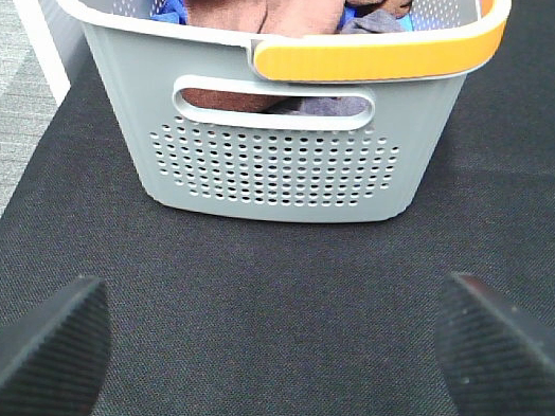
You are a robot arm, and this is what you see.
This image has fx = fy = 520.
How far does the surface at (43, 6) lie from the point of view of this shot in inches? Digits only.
21.7
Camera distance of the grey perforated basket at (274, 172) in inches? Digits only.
14.5
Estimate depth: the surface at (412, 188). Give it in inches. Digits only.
15.8
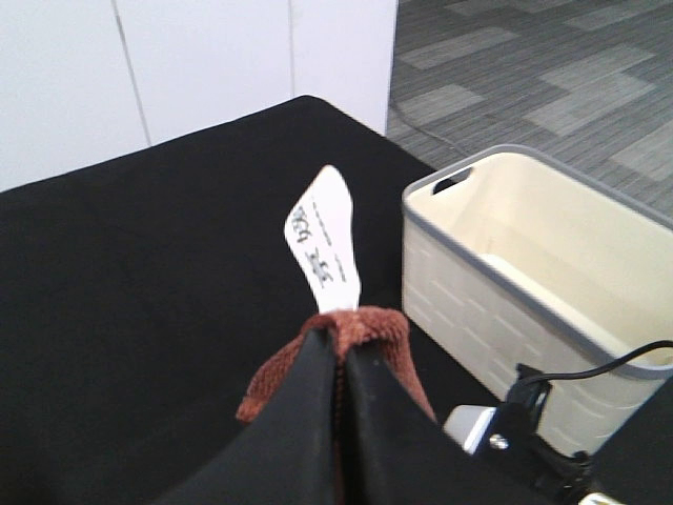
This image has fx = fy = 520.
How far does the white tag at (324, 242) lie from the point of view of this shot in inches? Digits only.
5.4
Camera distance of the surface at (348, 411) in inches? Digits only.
3.7
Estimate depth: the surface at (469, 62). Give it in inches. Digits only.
132.5
